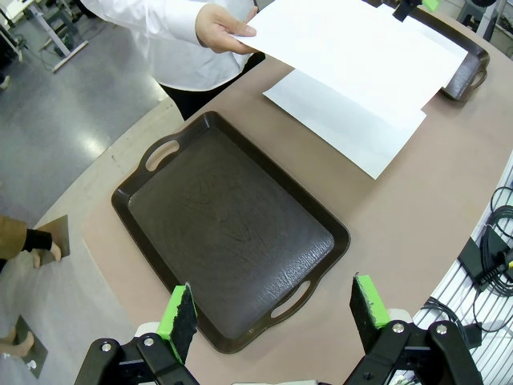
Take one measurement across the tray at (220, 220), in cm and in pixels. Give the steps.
Actual span ≈ 29.2 cm
Edges: (165, 287), (282, 170)
Apparent span = sqrt((282 - 165)^2 + (287 - 170)^2) = 165 px
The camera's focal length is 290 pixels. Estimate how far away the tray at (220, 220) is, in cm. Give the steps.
Depth = focal length * actual span / apparent span = 290 * 29.2 / 165 = 51.3 cm
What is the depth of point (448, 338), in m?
0.078
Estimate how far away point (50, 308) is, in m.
1.384
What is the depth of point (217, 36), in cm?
39.0
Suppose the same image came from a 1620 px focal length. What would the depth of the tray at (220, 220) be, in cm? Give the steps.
Depth = focal length * actual span / apparent span = 1620 * 29.2 / 165 = 286.7 cm
